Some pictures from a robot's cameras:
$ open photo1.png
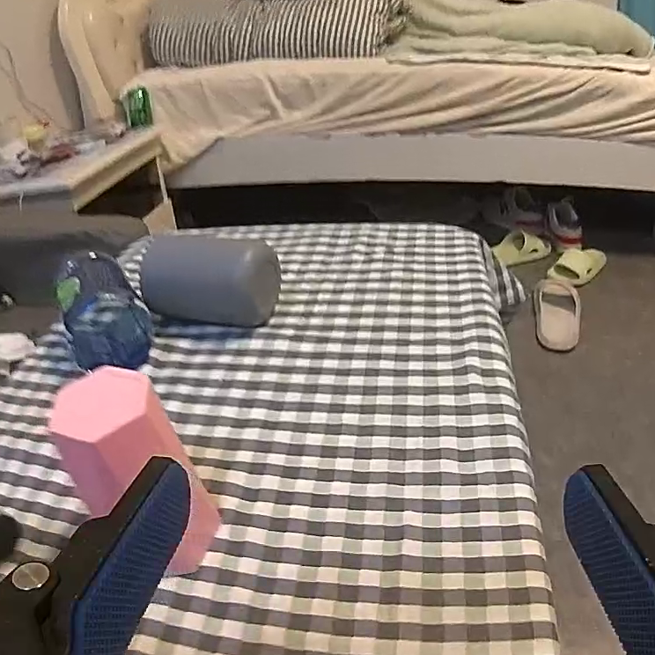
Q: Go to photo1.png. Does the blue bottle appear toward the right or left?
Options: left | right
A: left
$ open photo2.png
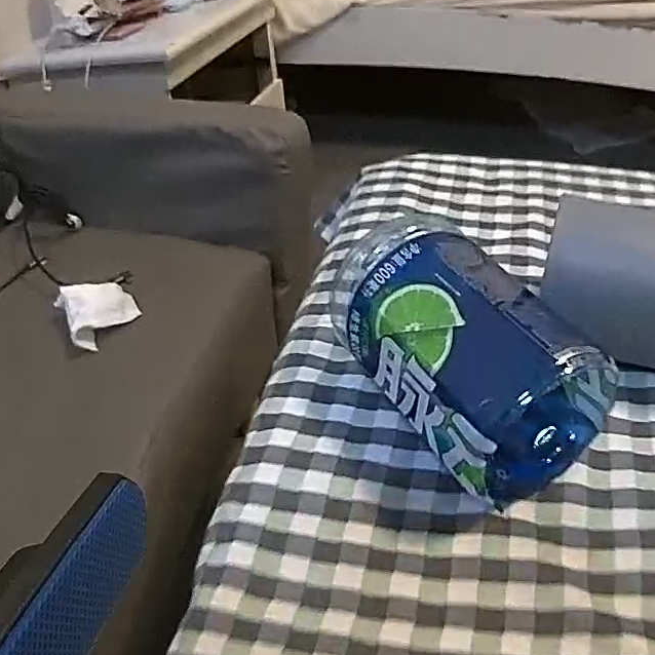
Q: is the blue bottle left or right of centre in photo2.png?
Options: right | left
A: right
